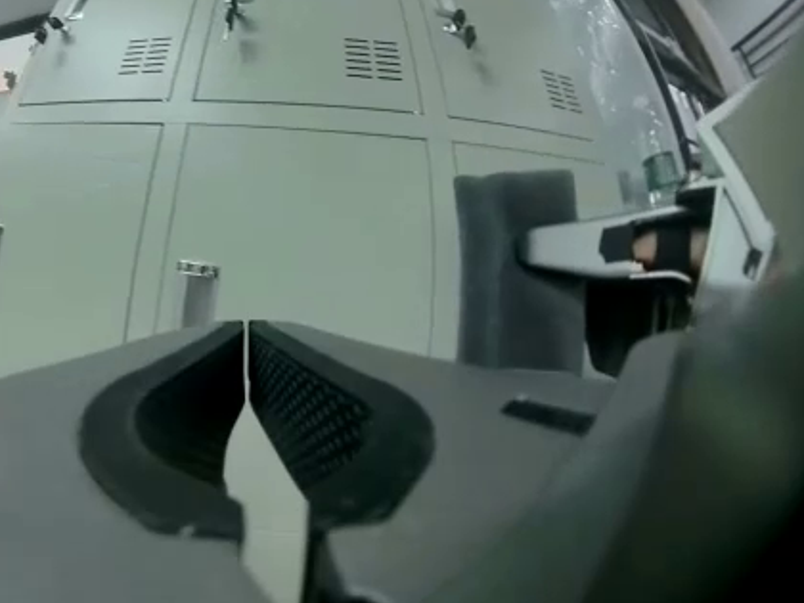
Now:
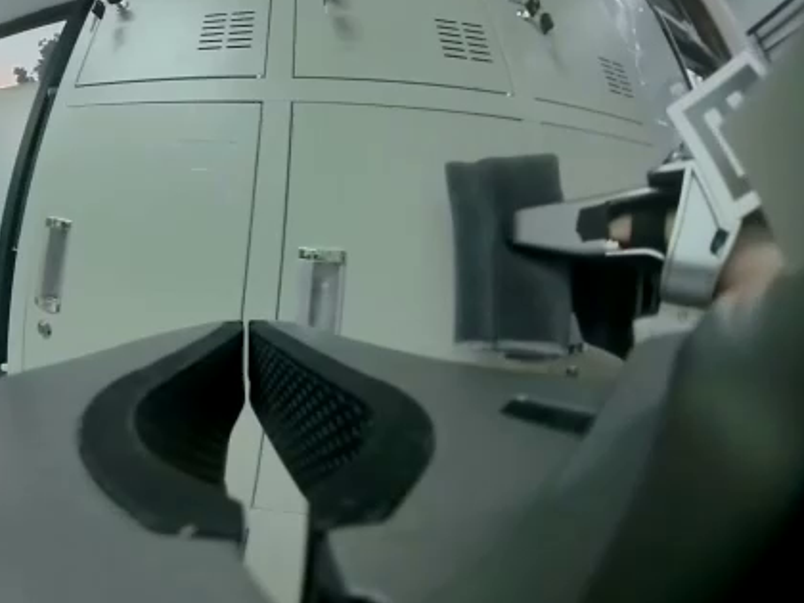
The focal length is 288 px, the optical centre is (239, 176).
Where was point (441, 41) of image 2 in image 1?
[346, 60]
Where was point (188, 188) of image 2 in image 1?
[93, 202]
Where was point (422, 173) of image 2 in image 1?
[308, 193]
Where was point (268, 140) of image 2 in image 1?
[163, 160]
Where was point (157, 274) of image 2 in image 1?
[64, 277]
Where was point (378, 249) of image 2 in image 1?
[251, 267]
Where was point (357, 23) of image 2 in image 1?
[262, 47]
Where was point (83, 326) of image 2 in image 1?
[8, 318]
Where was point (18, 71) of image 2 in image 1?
[8, 75]
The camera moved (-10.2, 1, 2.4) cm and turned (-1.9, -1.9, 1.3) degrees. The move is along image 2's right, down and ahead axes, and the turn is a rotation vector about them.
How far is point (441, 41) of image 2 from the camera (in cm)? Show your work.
Same point in image 1: (346, 60)
Lens distortion: too large to triangulate
Depth ≈ 28.2 cm
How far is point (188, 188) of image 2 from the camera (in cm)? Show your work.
Same point in image 1: (93, 202)
Lens distortion: too large to triangulate
Depth ≈ 28.7 cm
